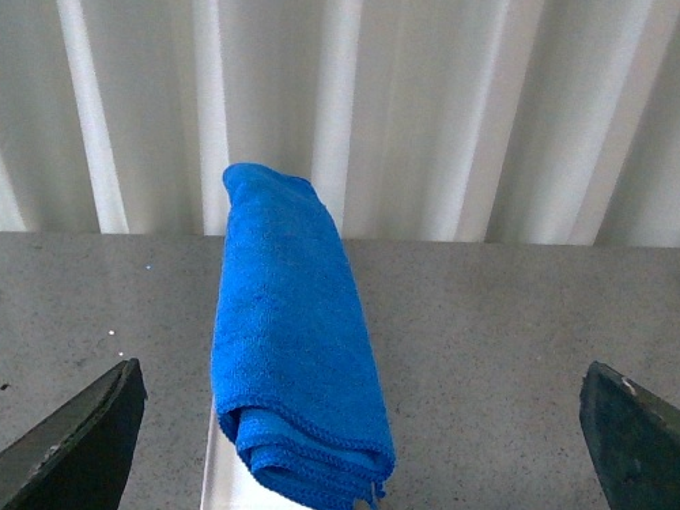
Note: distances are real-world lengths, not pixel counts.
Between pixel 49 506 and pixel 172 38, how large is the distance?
0.64 metres

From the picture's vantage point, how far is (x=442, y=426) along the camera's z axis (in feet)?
1.52

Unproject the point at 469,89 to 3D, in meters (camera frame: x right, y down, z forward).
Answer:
(0.152, -0.195, 0.653)

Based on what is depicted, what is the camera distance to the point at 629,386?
0.304ft

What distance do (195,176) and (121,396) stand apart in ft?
2.13

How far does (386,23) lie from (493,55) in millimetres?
124

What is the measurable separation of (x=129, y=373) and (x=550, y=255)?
2.426 ft

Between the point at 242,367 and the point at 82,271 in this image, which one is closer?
the point at 242,367

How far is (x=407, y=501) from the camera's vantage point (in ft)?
1.30

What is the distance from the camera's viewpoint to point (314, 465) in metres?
0.28

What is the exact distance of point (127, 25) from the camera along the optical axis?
0.58 meters

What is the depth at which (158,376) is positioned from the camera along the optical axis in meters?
0.49

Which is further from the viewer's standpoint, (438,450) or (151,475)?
(438,450)

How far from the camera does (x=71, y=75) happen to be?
2.028ft

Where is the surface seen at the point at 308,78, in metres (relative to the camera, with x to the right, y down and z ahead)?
(-0.038, -0.208, 0.644)

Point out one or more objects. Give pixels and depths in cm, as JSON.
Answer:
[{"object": "tray", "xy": [240, 498], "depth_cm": 38.2}, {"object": "towel", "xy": [299, 344], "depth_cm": 31.9}]

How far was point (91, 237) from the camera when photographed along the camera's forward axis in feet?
2.29

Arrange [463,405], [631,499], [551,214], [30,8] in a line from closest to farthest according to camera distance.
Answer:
[631,499], [463,405], [30,8], [551,214]
